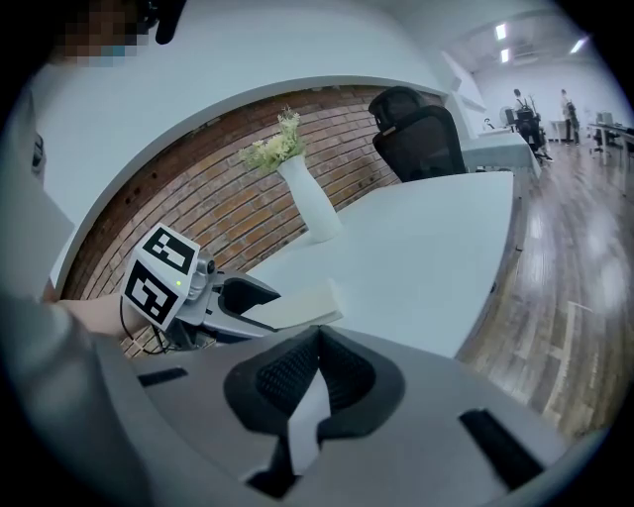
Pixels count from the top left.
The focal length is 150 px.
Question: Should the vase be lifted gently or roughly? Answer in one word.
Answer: Gently

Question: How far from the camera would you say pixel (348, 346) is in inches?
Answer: Maybe 3.0 inches.

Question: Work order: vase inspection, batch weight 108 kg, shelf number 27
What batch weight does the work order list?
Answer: 108 kg

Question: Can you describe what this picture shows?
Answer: A wide-angle view from a gripper shows a white table with a vase of flowers, a second gripper carrying black-and-white markers, a black office chair, a brick wall and an office with a wood-look floor.

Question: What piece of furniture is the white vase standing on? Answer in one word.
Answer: Table

